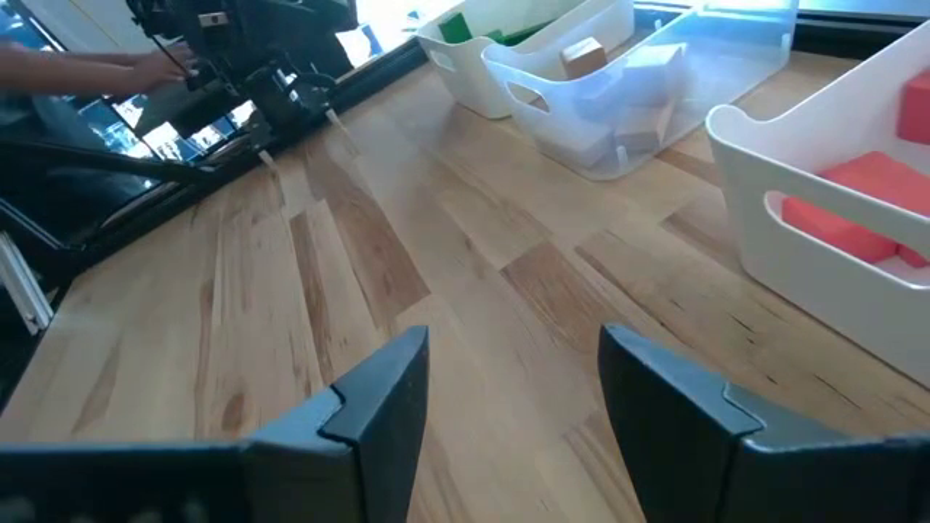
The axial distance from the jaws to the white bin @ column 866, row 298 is 6cm.
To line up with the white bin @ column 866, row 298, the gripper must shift right.
